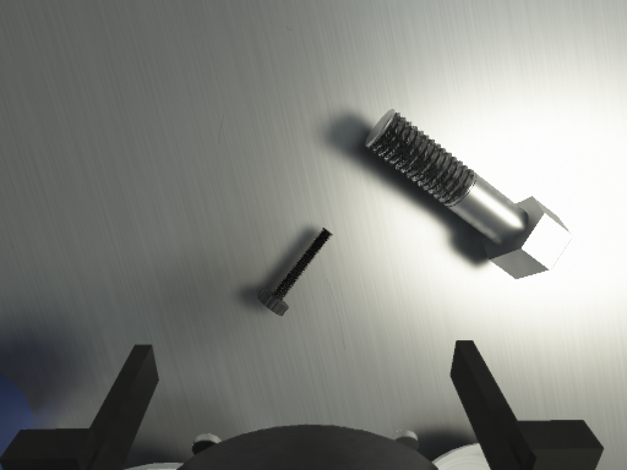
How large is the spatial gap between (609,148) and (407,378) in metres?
0.157

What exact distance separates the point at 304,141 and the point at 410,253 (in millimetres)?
74

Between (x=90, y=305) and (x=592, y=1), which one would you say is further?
(x=592, y=1)

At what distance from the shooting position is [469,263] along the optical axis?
21.4 cm

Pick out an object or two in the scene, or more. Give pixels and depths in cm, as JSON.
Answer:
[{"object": "bolt", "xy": [292, 277], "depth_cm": 19.0}]

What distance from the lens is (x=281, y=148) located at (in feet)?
0.631

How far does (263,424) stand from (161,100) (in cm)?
15.5

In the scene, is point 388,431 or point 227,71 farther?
point 388,431

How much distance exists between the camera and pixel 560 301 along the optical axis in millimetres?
225

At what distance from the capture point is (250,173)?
0.627 ft

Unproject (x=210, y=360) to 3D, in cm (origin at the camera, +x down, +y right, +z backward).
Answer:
(5.8, -4.8, -19.7)

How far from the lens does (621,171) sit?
0.223m

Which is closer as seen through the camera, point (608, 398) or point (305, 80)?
point (305, 80)

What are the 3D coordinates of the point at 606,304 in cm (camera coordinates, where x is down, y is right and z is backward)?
(3.7, 15.8, -23.0)

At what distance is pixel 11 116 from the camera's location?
17.3 cm

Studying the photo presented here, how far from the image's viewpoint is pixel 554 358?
0.228 meters

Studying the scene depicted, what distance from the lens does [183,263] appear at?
0.624 ft

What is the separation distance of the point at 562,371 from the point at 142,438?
215 mm
